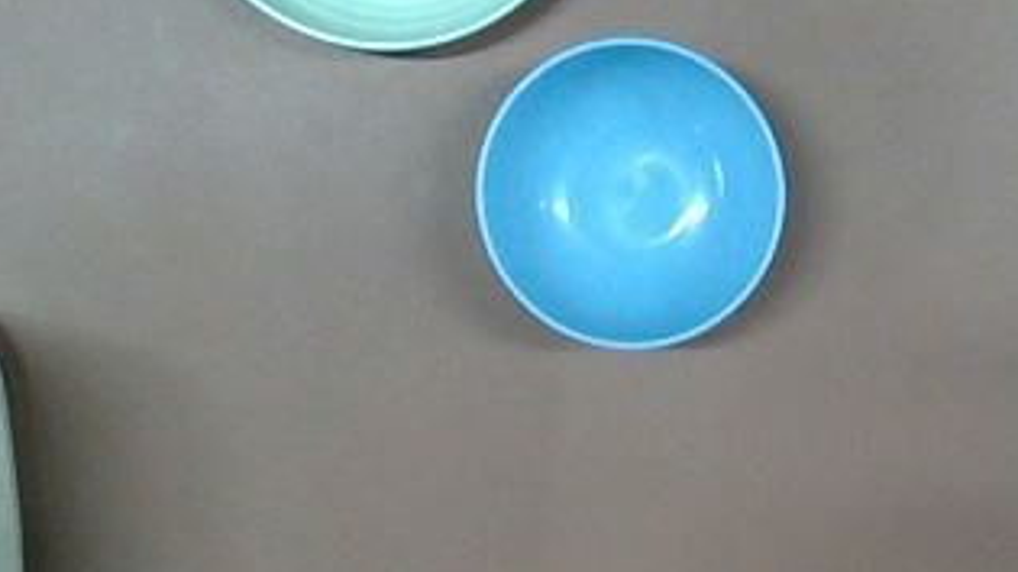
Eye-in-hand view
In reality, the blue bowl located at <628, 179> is 14 cm wide.
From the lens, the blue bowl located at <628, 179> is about 59 cm away.
